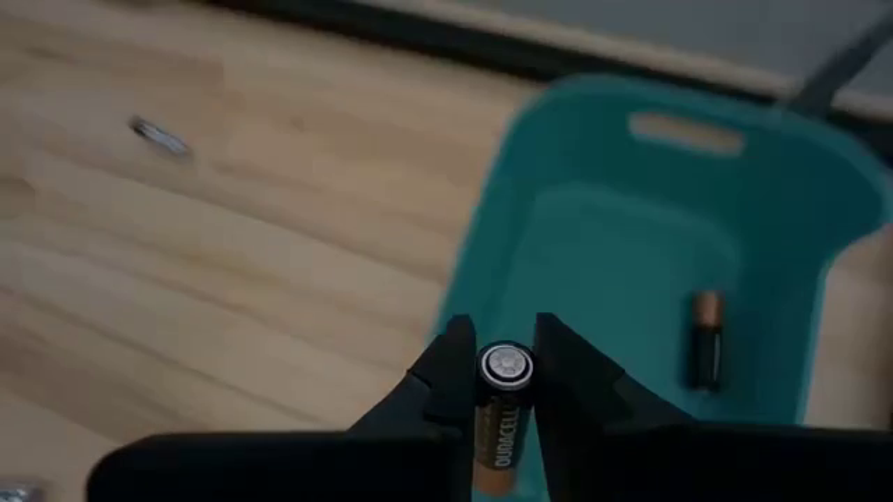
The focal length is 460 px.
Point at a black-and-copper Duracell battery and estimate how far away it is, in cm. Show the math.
Position in the image: (708, 299)
Opposite edges: (706, 292), (706, 389)
Apparent size = 389 − 292 = 97 px
Actual size ≈ 4.7 cm
Distance from the camera = focal length × actual size / apparent size = 460 × 4.7 / 97 = 22.3 cm
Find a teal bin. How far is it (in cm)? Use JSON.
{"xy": [671, 193], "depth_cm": 23.5}
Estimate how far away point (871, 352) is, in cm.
22.3
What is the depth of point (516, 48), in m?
0.267
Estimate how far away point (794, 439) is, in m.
0.035
